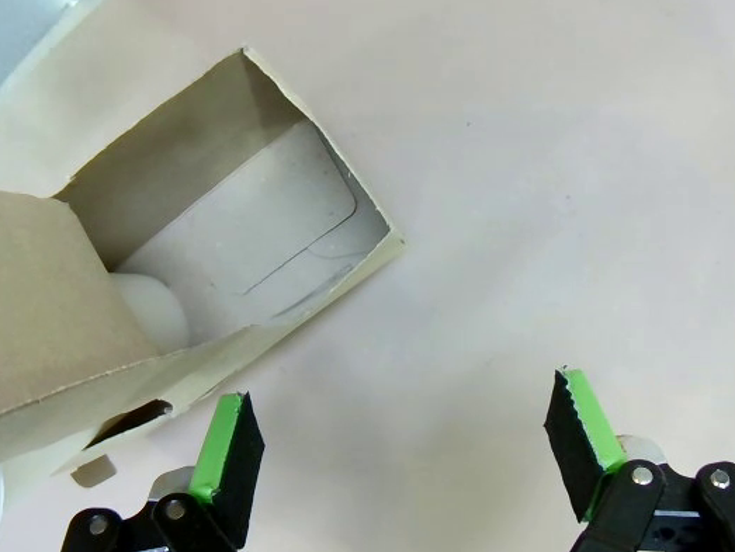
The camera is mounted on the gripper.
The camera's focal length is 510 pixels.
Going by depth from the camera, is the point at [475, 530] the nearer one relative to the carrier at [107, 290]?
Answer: no
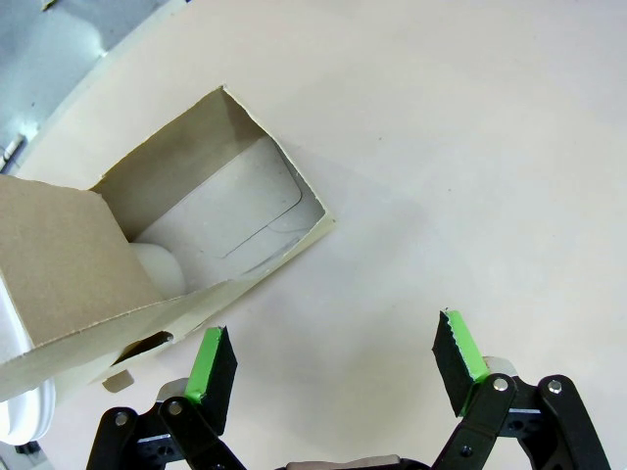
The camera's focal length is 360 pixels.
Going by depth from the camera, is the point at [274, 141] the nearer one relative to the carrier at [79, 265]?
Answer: no
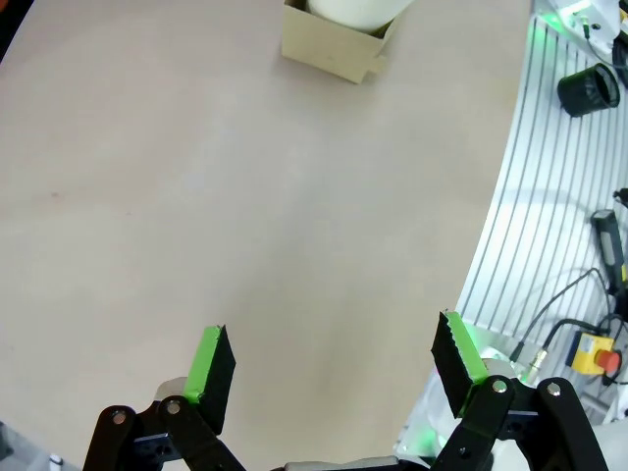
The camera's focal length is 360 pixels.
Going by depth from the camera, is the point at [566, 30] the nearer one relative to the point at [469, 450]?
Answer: no
